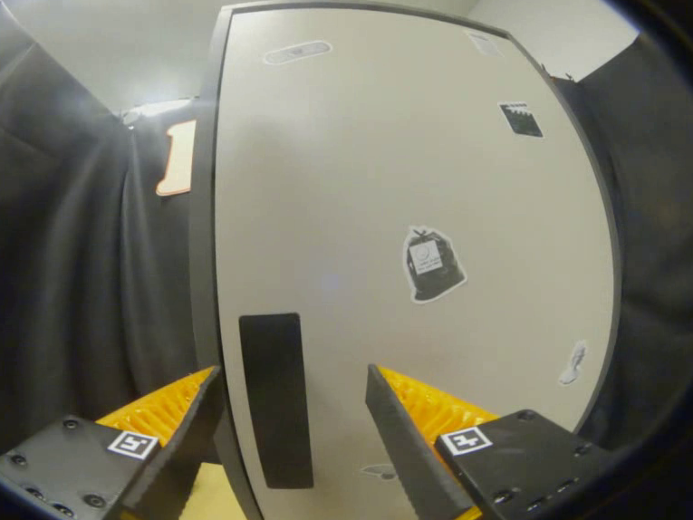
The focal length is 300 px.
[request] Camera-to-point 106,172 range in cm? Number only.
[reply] 61.7
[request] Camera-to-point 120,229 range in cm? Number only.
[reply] 66.7
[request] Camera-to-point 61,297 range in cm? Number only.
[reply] 44.1
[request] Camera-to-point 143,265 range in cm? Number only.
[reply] 64.3
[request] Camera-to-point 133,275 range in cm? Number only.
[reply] 63.6
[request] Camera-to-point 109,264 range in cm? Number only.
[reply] 61.0
